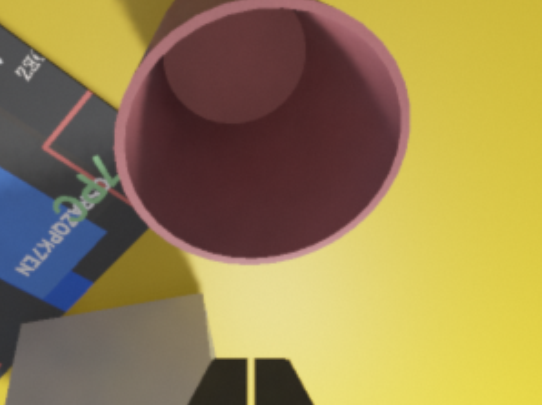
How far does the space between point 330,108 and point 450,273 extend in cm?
15.4

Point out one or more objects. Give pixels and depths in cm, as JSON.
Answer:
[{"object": "cup", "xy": [259, 122], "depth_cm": 26.8}]

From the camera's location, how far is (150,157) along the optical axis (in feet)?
0.693

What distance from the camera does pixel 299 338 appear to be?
35.8 cm

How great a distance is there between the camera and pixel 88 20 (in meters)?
0.239

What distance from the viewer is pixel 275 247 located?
218 mm

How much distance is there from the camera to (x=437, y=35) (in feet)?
0.879

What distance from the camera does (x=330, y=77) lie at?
23.9 cm

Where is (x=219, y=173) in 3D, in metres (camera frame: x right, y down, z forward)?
(-0.020, -0.011, 0.243)

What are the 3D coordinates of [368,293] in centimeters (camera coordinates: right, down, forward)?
(5.5, 5.1, 34.7)

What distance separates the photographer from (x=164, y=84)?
248mm

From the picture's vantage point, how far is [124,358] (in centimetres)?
28.8
